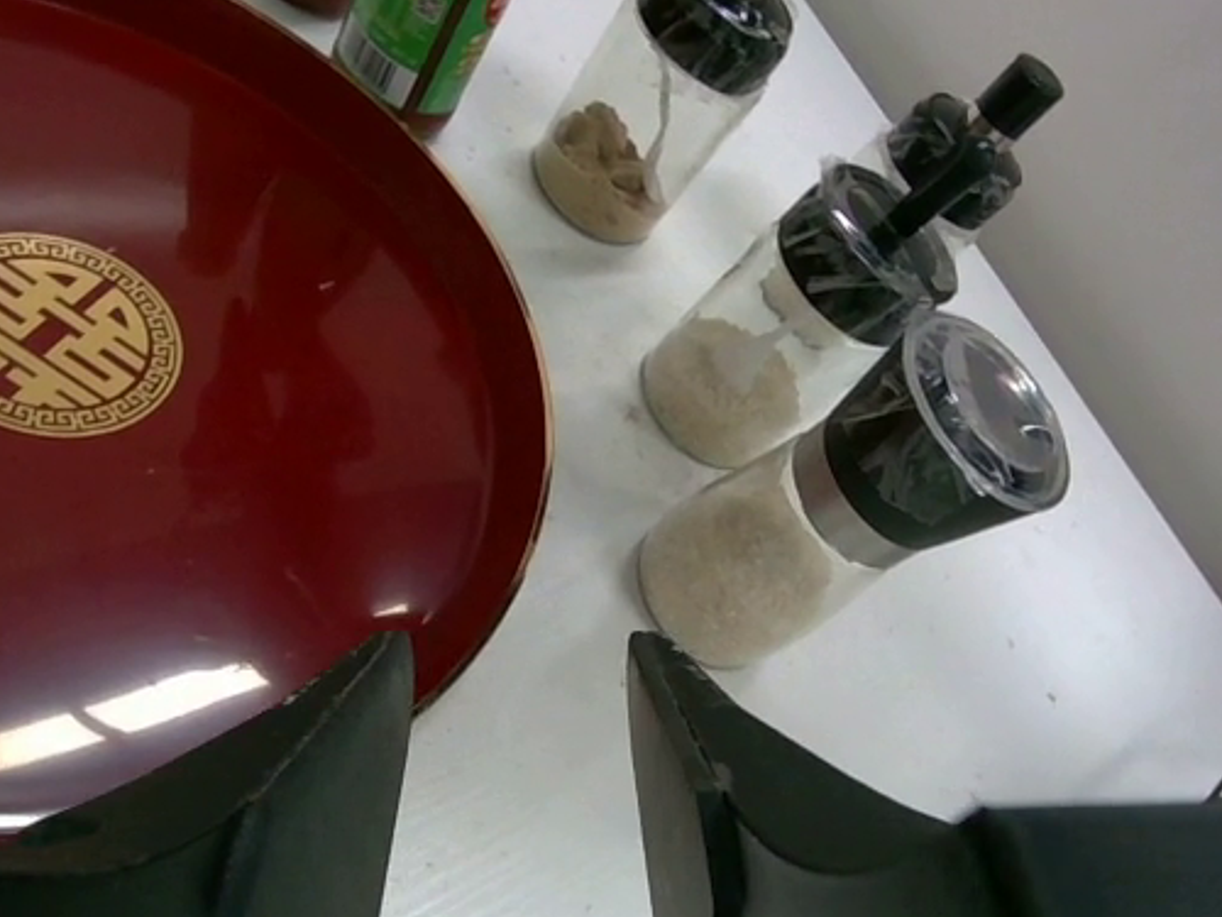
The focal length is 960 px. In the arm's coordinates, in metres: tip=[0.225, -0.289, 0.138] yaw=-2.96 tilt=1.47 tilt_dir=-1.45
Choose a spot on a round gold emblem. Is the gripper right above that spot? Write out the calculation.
Round gold emblem: pixel (35, 331)
Spot straight below the gripper: (284, 846)
Error right in the image ≈ -0.093 m
Error up in the image ≈ 0.129 m
Image right, in the arm's axes = (cos(yaw), sin(yaw)) = (cos(-2.96), sin(-2.96)) = (-0.984, -0.181)
Image up, in the arm's axes = (-sin(yaw), cos(yaw)) = (0.181, -0.984)
Move = error right × image right + error up × image up = -0.093 × (-0.984, -0.181) + 0.129 × (0.181, -0.984) = (0.115, -0.110) m
New position = tip + move = (0.225, -0.289) + (0.115, -0.110) = (0.340, -0.399) m
Length of the move = √(0.115² + (-0.110)²) = 0.159 m
Lined up (within 0.02 m)? 0.159 ≥ 0.02, so no
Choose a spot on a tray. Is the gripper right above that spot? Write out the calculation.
Tray: pixel (164, 392)
Spot straight below the gripper: (284, 846)
Error right in the image ≈ -0.056 m
Error up in the image ≈ 0.123 m
Image right, in the arm's axes = (cos(yaw), sin(yaw)) = (cos(-2.96), sin(-2.96)) = (-0.984, -0.181)
Image up, in the arm's axes = (-sin(yaw), cos(yaw)) = (0.181, -0.984)
Move = error right × image right + error up × image up = -0.056 × (-0.984, -0.181) + 0.123 × (0.181, -0.984) = (0.077, -0.111) m
New position = tip + move = (0.225, -0.289) + (0.077, -0.111) = (0.302, -0.400) m
Length of the move = √(0.077² + (-0.111)²) = 0.135 m
Lined up (within 0.02 m)? 0.135 ≥ 0.02, so no
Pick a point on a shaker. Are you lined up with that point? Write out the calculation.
Shaker: pixel (942, 448)
Spot straight below the gripper: (284, 846)
Error right in the image ≈ 0.118 m
Error up in the image ≈ 0.084 m
Image right, in the arm's axes = (cos(yaw), sin(yaw)) = (cos(-2.96), sin(-2.96)) = (-0.984, -0.181)
Image up, in the arm's axes = (-sin(yaw), cos(yaw)) = (0.181, -0.984)
Move = error right × image right + error up × image up = 0.118 × (-0.984, -0.181) + 0.084 × (0.181, -0.984) = (-0.101, -0.104) m
New position = tip + move = (0.225, -0.289) + (-0.101, -0.104) = (0.124, -0.393) m
Length of the move = √((-0.101)² + (-0.104)²) = 0.145 m
Lined up (within 0.02 m)? 0.145 ≥ 0.02, so no
